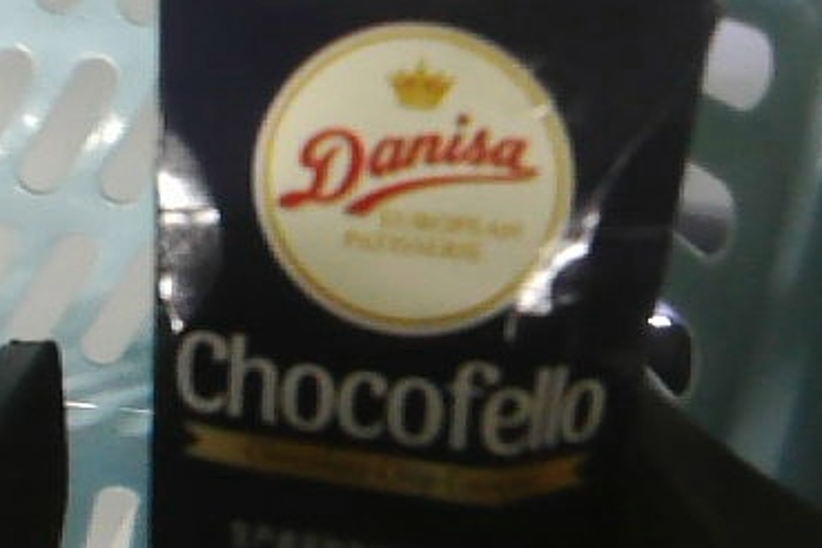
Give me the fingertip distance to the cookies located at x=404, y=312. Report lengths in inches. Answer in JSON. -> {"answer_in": 1.5}
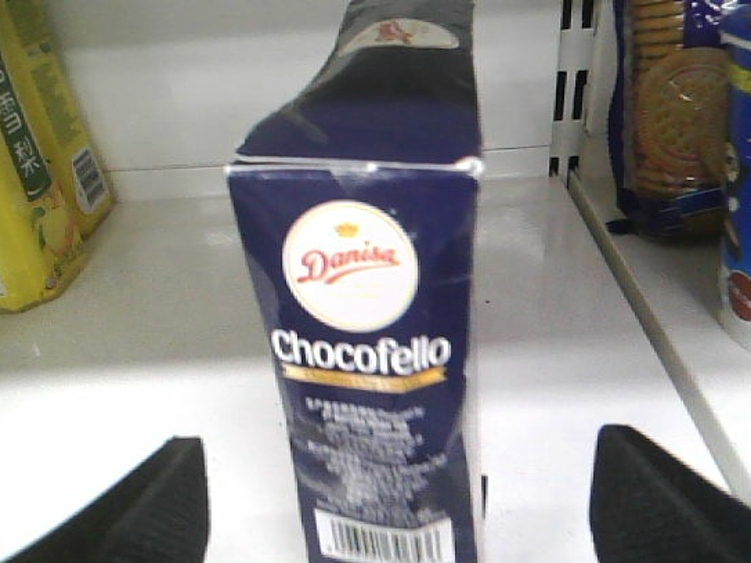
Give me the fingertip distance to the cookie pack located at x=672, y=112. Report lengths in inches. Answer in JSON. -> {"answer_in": 9.9}
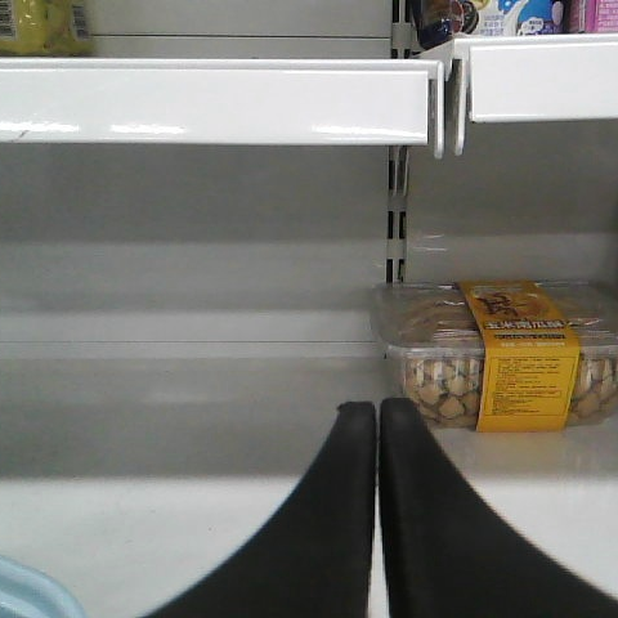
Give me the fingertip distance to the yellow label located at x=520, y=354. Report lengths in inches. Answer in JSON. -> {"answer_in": 15.8}
